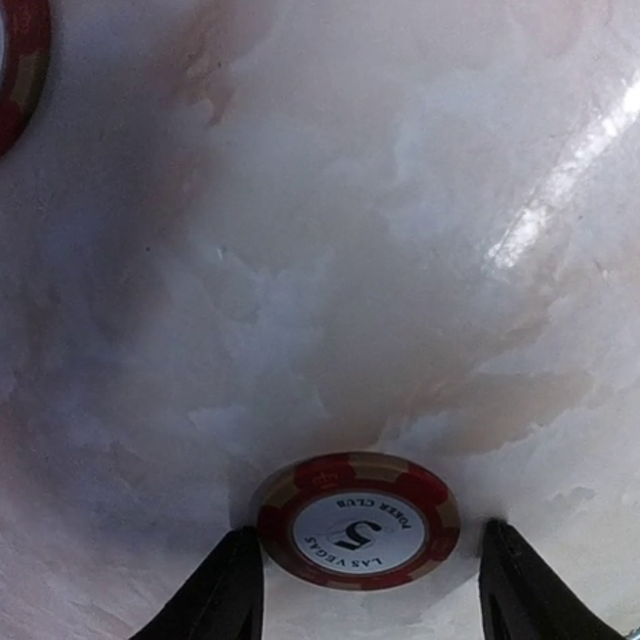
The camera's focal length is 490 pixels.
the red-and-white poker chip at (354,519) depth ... 3 inches
